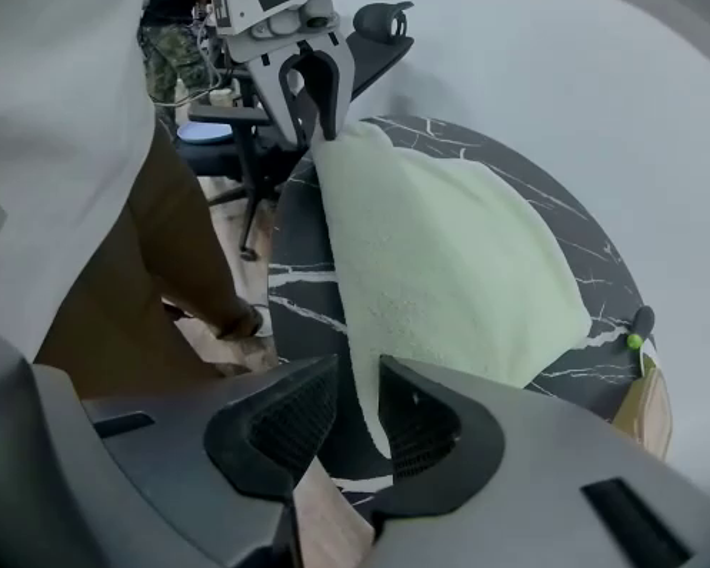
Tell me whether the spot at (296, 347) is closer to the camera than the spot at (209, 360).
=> Yes
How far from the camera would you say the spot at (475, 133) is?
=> Estimated at 17.2 in.
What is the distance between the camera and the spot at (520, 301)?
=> 7.3 in from the camera.
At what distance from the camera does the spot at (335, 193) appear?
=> Its depth is about 7.0 in.
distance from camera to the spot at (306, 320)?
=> Close to 5.7 in.
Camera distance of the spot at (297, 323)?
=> It's roughly 5.6 in from the lens.
